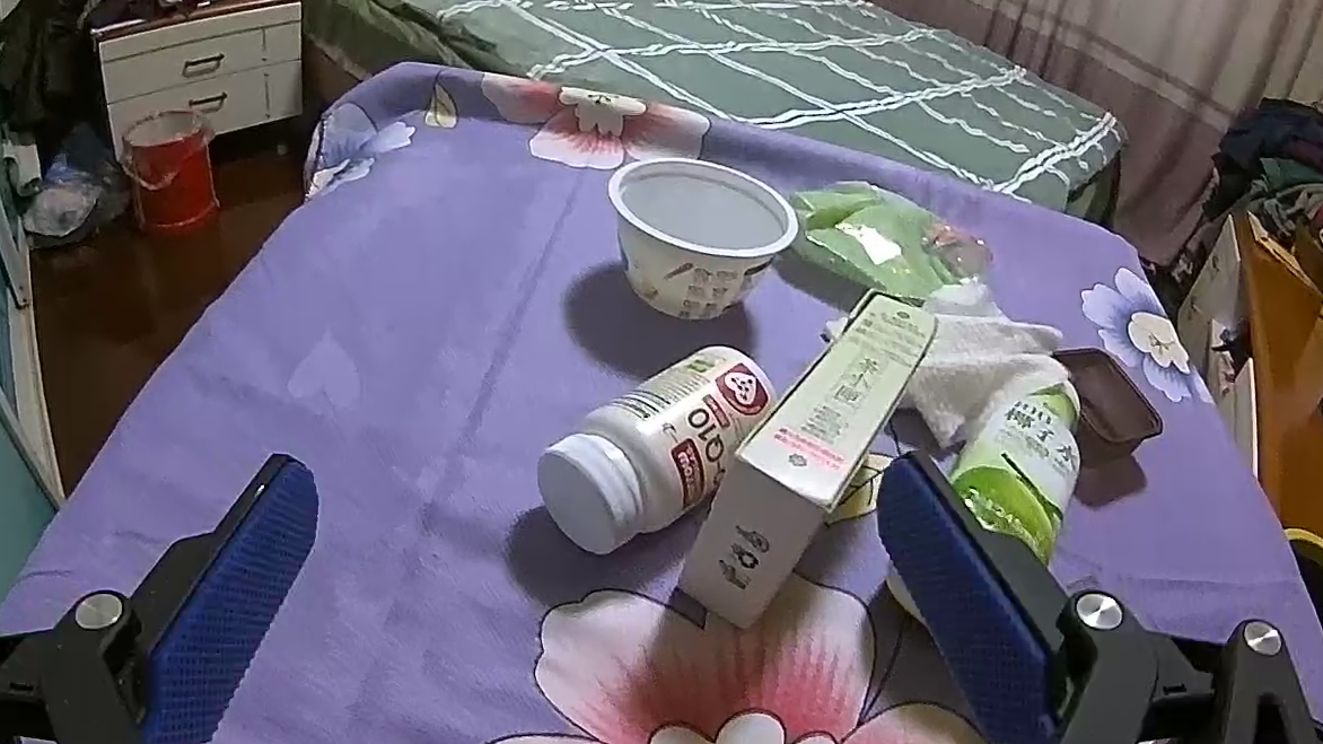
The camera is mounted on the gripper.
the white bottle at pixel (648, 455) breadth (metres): 0.044
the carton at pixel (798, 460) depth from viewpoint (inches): 7.0
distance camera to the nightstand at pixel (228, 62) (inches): 63.4
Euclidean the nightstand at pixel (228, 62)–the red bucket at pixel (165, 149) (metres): 0.335
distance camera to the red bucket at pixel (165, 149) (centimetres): 141.4
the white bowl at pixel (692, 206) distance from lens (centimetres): 37.4
